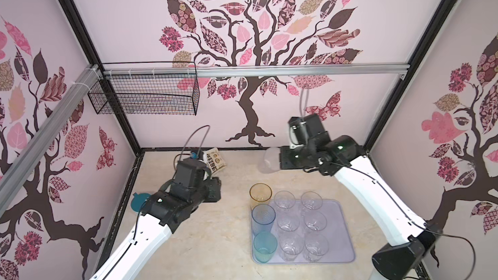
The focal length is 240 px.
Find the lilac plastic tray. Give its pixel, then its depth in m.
(299, 231), 0.949 m
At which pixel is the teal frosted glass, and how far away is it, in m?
(264, 244), 0.888 m
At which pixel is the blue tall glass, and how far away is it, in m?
(261, 213), 0.904 m
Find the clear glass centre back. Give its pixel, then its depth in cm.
(316, 248), 89.3 cm
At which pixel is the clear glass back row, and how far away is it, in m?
(315, 221), 0.965 m
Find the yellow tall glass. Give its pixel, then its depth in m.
(260, 193), 0.908 m
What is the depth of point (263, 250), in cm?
89.9
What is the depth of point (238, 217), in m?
0.992
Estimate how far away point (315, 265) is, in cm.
86.9
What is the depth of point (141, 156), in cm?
122.5
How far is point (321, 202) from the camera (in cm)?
93.1
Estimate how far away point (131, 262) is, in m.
0.430
